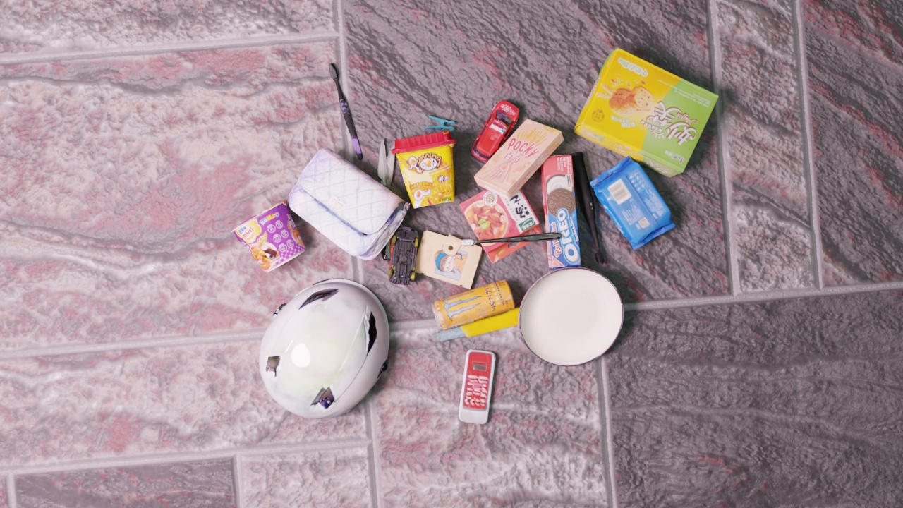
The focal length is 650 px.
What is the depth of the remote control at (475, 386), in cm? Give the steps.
Opposite edges: (482, 350), (472, 423)
Actual size parallel to the image plane: about 13.7 cm
Size in pixels = sqrt((482 - 472)^2 + (423 - 350)^2) = 74 px
Depth = focal length * actual size / size in pixels = 650 * 13.7 / 74 = 120.3 cm
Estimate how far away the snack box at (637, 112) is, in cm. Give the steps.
Opposite edges: (591, 90), (698, 140)
Actual size parallel to the image plane: about 21.7 cm
Size in pixels = sqrt((698 - 591)^2 + (140 - 90)^2) = 118 px
Depth = focal length * actual size / size in pixels = 650 * 21.7 / 118 = 119.5 cm
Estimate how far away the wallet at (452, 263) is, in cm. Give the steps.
Opposite edges: (418, 247), (478, 266)
Actual size parallel to the image plane: about 11.7 cm
Size in pixels = sqrt((478 - 418)^2 + (266 - 247)^2) = 63 px
Depth = focal length * actual size / size in pixels = 650 * 11.7 / 63 = 120.7 cm
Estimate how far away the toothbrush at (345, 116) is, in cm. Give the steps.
Opposite edges: (331, 63), (360, 160)
Actual size parallel to the image plane: about 18.9 cm
Size in pixels = sqrt((360 - 331)^2 + (160 - 63)^2) = 101 px
Depth = focal length * actual size / size in pixels = 650 * 18.9 / 101 = 121.6 cm
